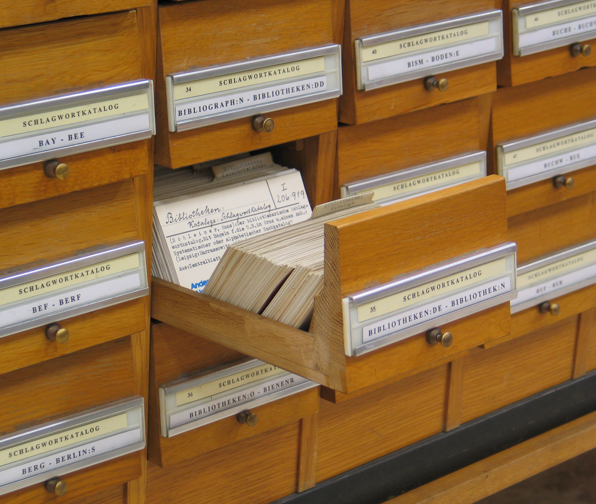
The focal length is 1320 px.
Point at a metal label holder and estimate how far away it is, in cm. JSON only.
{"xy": [250, 65], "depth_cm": 93.7}
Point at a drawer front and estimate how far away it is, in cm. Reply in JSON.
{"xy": [221, 423], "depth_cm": 103.2}
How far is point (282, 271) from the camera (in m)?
0.894
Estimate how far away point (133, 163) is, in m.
0.903
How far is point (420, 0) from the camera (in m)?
1.031
